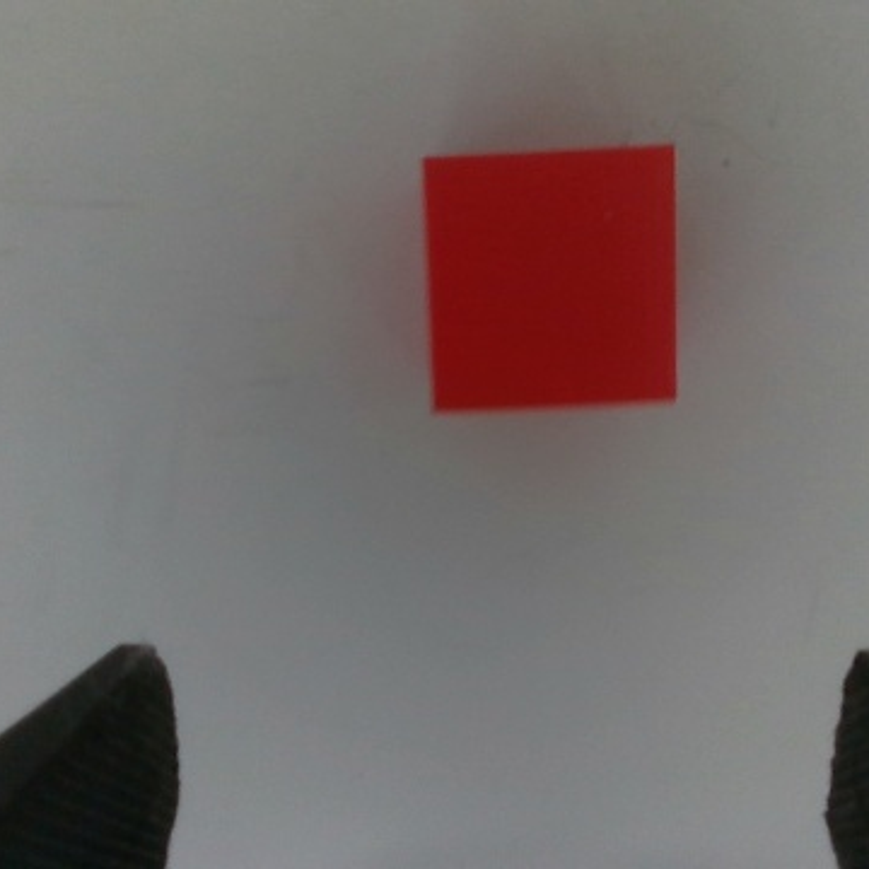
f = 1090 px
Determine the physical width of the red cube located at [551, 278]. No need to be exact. Just about 0.05 m.
